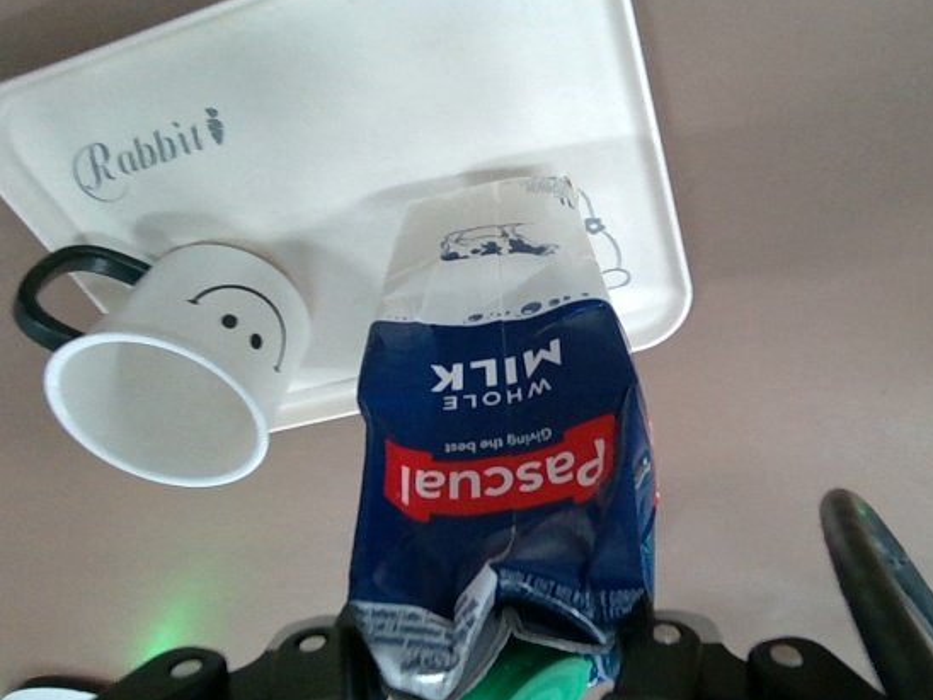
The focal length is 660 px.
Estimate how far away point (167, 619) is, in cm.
56.5
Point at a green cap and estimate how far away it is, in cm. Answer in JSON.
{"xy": [535, 683], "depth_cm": 12.6}
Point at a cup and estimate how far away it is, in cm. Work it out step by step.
Pixel: (172, 389)
Edge pixels: (161, 259), (161, 481)
Apparent size = 481 − 259 = 222 px
Physical size ≈ 10.6 cm
Depth = focal length × physical size ÷ apparent size = 660 × 10.6 ÷ 222 = 31.5 cm
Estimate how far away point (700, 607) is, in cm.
54.2
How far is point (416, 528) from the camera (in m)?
0.136
